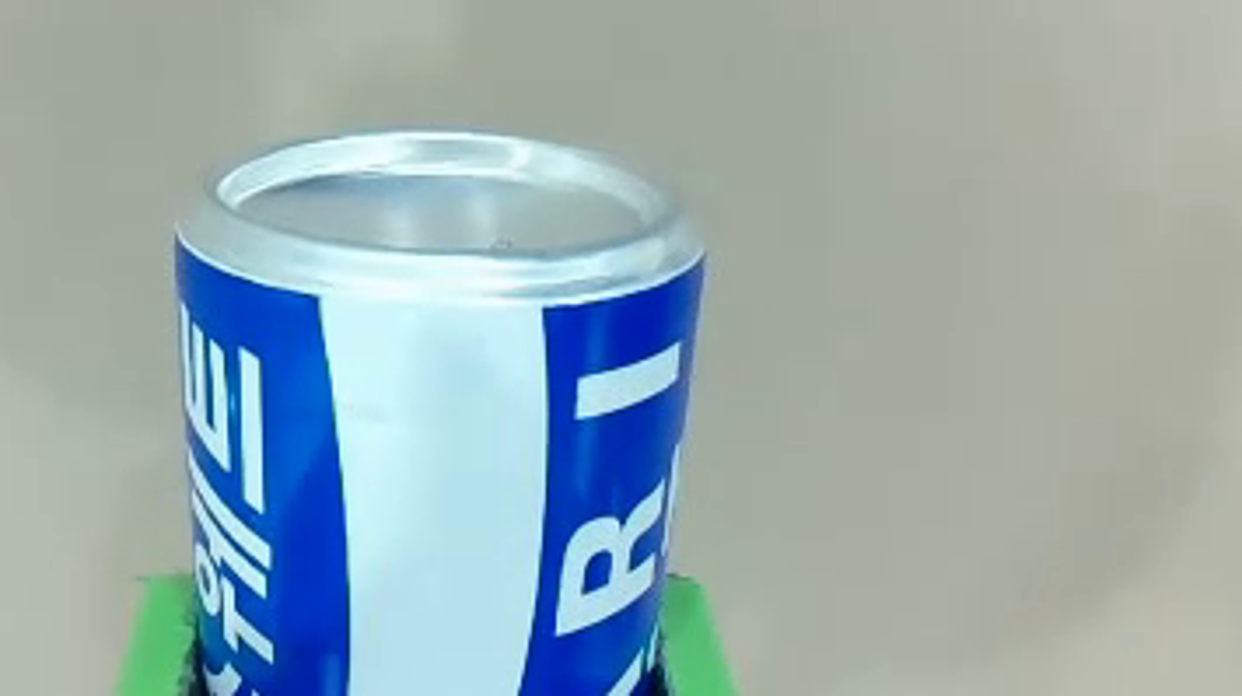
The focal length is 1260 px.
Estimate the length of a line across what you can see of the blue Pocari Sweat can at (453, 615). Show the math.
Physical span: about 4.4 cm
Opposite edges: (201, 615), (655, 615)
Span in the image = 655 - 201 = 454 px
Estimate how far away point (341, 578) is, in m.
0.11
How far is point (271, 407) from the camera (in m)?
0.10
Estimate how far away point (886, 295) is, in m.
0.26
